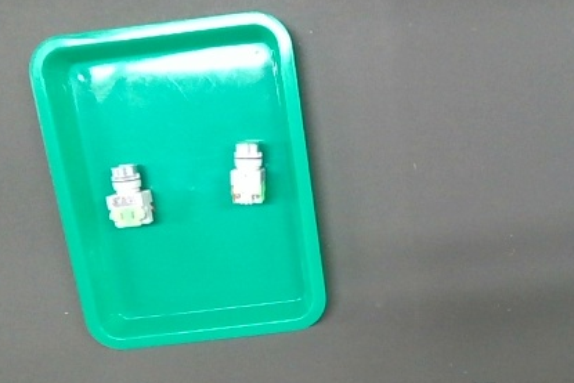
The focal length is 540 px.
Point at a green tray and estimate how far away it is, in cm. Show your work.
Position in the image: (161, 98)
Opposite edges: (157, 24), (199, 340)
Span in pixels = sqrt((199 - 157)^2 + (340 - 24)^2) = 319 px
True span: about 33.1 cm
Depth = focal length * true span / span in pixels = 540 * 33.1 / 319 = 56.0 cm
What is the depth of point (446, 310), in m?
0.609
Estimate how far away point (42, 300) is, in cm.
60.6
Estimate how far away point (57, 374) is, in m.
0.624
